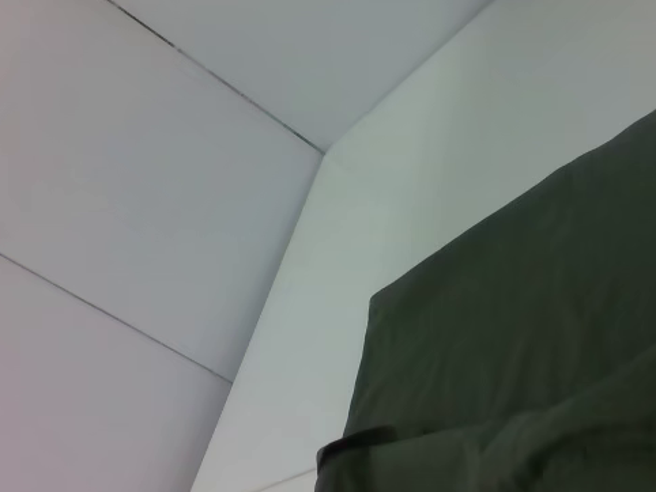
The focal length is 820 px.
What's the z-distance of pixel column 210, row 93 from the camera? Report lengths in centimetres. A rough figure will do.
From the lens, pixel column 210, row 93 is about 112 centimetres away.
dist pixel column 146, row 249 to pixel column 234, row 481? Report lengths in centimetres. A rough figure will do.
The Euclidean distance from pixel column 146, row 249 to pixel column 234, row 481 measures 32 centimetres.
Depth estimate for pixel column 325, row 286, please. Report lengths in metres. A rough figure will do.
Pixel column 325, row 286 sits 0.92 metres from the camera.
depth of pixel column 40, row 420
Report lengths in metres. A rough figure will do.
Along the camera's viewing axis, pixel column 40, row 420 is 0.90 metres out.
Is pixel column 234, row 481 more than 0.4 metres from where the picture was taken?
Yes.
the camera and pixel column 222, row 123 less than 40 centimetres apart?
No.
